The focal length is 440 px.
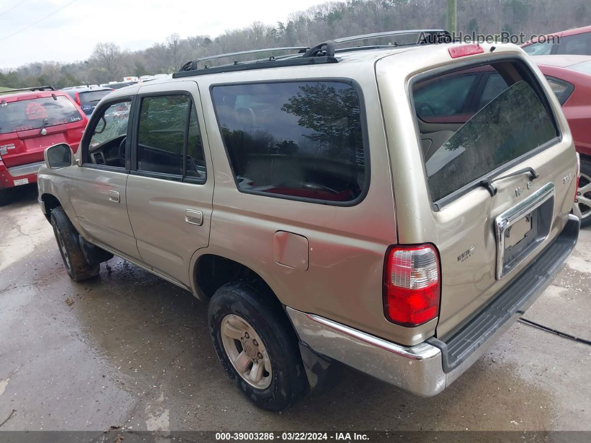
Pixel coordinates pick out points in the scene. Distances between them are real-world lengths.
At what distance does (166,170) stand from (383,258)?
5.49 ft

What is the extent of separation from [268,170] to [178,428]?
5.18ft

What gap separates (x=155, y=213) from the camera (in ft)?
9.41

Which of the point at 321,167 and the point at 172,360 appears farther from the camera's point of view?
the point at 172,360

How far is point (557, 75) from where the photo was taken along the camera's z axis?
4.48 metres

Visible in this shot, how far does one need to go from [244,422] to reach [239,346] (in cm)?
43

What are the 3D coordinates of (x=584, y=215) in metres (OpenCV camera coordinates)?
(2.87, -0.06, 4.38)

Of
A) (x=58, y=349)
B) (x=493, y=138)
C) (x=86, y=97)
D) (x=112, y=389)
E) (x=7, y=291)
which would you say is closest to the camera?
(x=493, y=138)

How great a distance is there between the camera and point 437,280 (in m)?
1.75

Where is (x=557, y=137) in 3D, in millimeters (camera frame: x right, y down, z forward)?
(1561, -501, 2625)

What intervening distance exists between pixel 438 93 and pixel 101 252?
11.1ft

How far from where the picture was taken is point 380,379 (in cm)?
189

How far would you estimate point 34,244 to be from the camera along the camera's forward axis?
5758 mm

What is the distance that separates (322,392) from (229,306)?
80cm

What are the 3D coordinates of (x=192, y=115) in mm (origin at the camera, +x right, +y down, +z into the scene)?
(-601, -622, 2578)

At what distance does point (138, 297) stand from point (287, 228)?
2.63m

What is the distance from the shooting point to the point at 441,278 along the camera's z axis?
1.76 m

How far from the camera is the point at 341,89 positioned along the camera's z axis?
188 cm

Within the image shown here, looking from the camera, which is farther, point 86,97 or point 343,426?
point 86,97

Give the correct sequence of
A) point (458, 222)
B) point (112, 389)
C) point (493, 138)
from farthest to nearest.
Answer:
point (112, 389), point (493, 138), point (458, 222)

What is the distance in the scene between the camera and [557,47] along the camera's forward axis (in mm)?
6793

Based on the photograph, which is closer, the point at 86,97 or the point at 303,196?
the point at 303,196

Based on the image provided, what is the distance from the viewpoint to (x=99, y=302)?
13.5ft
